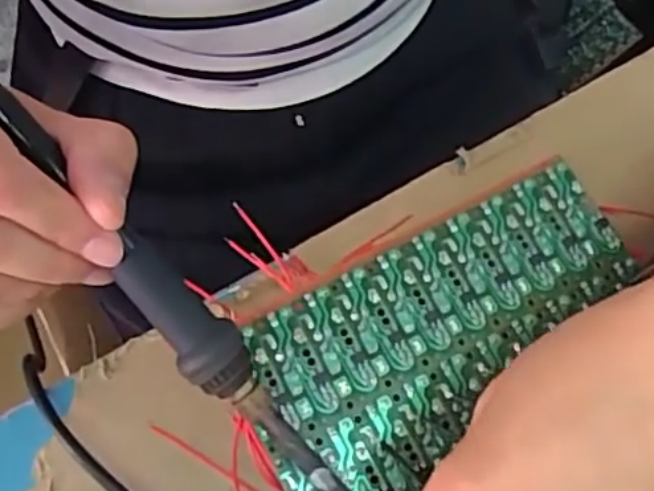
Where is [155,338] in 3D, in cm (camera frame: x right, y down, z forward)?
(-7.0, 3.7, 31.3)

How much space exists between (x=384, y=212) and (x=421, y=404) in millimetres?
86

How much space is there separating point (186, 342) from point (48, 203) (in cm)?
6.3

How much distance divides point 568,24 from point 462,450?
0.760m

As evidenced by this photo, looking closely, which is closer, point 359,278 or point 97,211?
point 97,211

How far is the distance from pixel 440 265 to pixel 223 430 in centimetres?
10.5

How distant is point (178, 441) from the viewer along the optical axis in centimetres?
30.2

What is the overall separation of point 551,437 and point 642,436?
21mm

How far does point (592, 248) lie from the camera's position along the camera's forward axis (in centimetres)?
31.3

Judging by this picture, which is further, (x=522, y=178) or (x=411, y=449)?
(x=522, y=178)

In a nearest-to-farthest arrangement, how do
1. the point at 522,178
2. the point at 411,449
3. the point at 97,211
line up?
1. the point at 97,211
2. the point at 411,449
3. the point at 522,178

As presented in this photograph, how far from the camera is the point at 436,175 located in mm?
346

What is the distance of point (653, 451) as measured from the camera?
20.0 cm

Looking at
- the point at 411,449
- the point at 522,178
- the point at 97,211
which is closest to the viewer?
the point at 97,211

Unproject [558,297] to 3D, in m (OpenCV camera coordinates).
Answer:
(0.087, 0.018, 0.306)

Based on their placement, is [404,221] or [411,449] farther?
[404,221]

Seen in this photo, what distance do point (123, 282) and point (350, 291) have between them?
3.55 inches

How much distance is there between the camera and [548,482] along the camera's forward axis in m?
0.197

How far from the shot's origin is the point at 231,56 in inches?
15.77

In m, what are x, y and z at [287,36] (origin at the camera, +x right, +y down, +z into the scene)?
(-0.021, -0.111, 0.397)

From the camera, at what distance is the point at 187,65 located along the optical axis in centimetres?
41.1

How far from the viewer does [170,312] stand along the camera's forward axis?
24.7cm

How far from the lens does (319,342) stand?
29.3 centimetres
